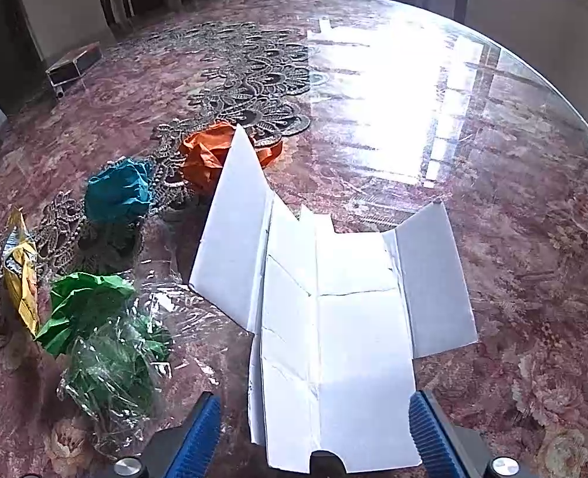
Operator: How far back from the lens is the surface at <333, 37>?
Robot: Maybe 41.9 cm.
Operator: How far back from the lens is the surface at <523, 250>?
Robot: Maybe 19.0 cm.
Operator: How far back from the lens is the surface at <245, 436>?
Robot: Maybe 13.9 cm.
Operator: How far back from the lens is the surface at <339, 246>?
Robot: Maybe 19.6 cm.
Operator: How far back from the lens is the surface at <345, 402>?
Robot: Maybe 13.8 cm.
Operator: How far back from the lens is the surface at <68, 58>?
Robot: Maybe 45.1 cm.
